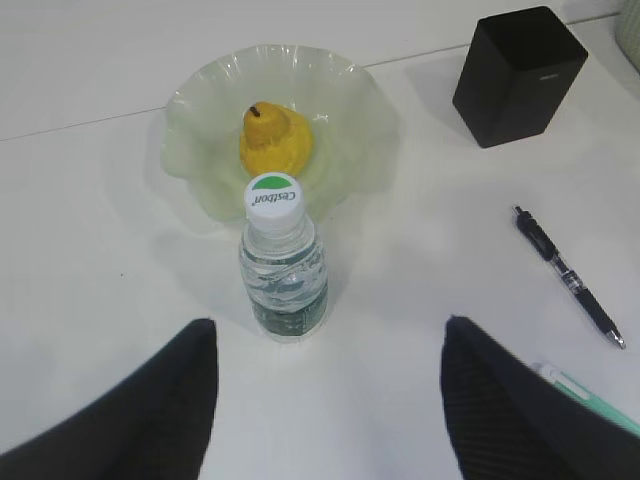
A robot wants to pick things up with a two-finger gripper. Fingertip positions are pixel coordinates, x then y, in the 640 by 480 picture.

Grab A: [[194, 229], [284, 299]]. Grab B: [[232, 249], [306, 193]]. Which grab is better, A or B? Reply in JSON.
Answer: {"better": "B", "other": "misses"}

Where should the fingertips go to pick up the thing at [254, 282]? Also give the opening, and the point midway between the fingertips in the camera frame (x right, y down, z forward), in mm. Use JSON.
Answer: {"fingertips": [[228, 243], [328, 228]], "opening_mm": 58, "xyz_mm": [-24, 8, 282]}

